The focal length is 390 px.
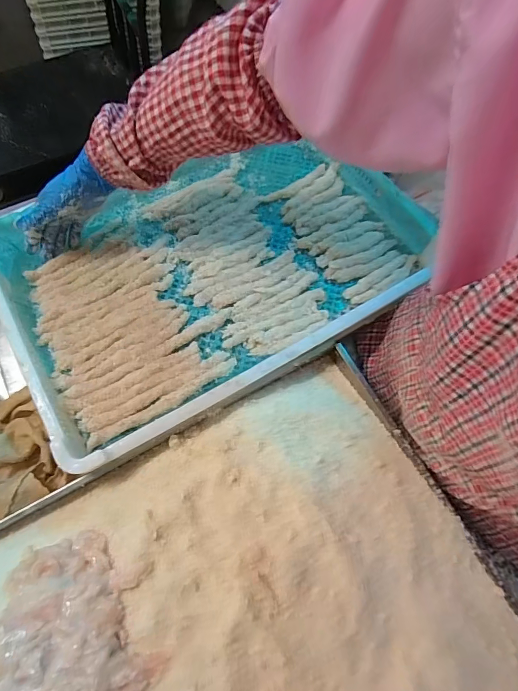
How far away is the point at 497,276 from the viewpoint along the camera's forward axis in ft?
0.893

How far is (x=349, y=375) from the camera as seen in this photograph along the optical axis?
0.554 metres

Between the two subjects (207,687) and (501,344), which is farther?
(207,687)

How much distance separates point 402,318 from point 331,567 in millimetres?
314

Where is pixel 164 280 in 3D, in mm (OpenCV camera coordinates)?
(-144, -96, 550)

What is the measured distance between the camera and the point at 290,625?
38.8 centimetres

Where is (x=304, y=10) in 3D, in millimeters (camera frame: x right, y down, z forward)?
(27, -226, 265)

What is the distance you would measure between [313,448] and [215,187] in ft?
1.426

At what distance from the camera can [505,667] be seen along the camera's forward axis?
42.7 centimetres

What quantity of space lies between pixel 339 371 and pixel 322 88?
1.183 ft

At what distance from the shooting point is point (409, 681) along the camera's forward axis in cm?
40.2

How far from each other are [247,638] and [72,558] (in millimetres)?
195

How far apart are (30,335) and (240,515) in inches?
14.07

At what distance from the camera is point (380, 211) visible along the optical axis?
65.2cm

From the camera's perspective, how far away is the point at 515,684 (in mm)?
423

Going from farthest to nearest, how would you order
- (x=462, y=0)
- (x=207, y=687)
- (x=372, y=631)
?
(x=372, y=631), (x=207, y=687), (x=462, y=0)

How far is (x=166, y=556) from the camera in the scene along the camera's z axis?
394 mm

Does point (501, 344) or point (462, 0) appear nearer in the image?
point (462, 0)

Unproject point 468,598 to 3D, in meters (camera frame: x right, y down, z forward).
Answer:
(0.209, 0.263, 0.449)

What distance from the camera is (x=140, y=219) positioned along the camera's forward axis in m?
0.594

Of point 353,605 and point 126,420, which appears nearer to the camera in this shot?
point 353,605

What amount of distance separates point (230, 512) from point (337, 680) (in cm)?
17.3

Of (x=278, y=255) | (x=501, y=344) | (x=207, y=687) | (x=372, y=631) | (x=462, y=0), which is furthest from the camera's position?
(x=278, y=255)
